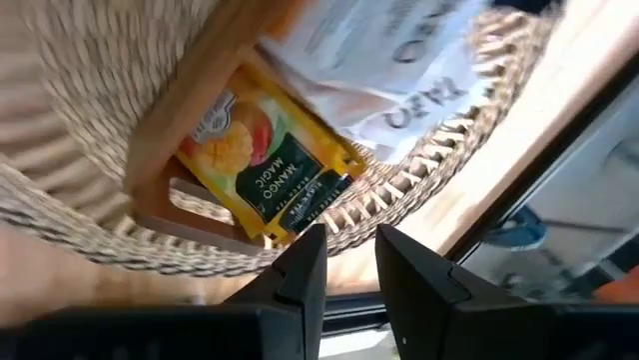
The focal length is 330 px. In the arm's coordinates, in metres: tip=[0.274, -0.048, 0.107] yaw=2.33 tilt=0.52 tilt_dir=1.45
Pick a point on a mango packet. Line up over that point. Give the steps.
Mango packet: at (274, 163)
Going straight down, the gripper lands at: (309, 145)
Gap right in the image ≈ -0.016 m
Gap up in the image ≈ -0.010 m
Image right, in the arm's axes = (cos(yaw), sin(yaw)) = (cos(2.33), sin(2.33)) = (-0.688, 0.725)
Image up, in the arm's axes = (-sin(yaw), cos(yaw)) = (-0.725, -0.688)
Move = gap right × image right + gap up × image up = -0.016 × (-0.688, 0.725) + (-0.010) × (-0.725, -0.688) = (0.018, -0.005) m
Target = tip + move = (0.274, -0.048) + (0.018, -0.005) = (0.292, -0.053) m
Distance to move = √(0.018² + (-0.005)²) = 0.019 m
Lined up before moving (within 0.02 m)? 0.019 < 0.02, so yes
